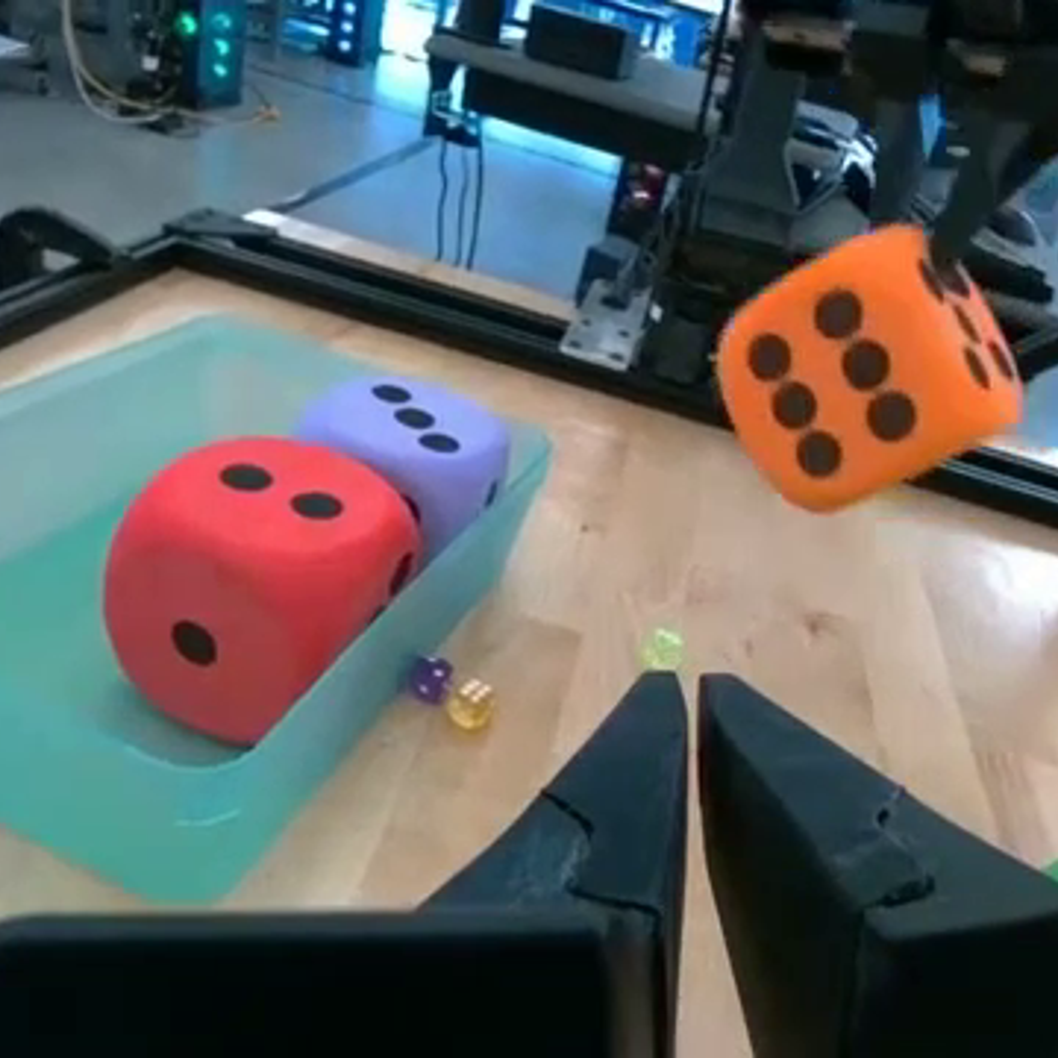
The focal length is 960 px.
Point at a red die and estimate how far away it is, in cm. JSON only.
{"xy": [263, 545], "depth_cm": 29.4}
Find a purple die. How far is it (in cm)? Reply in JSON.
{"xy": [433, 671], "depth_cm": 37.1}
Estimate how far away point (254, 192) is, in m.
3.705
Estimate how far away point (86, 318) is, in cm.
57.2
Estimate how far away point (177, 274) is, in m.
0.662
